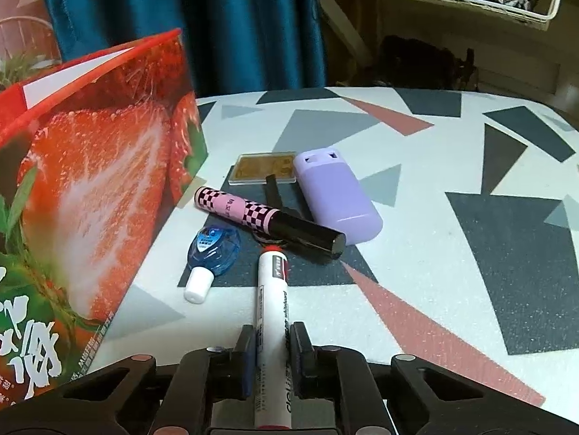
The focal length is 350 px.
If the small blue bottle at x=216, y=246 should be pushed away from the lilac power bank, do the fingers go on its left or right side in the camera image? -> right
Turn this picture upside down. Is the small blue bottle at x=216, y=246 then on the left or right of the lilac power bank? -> right
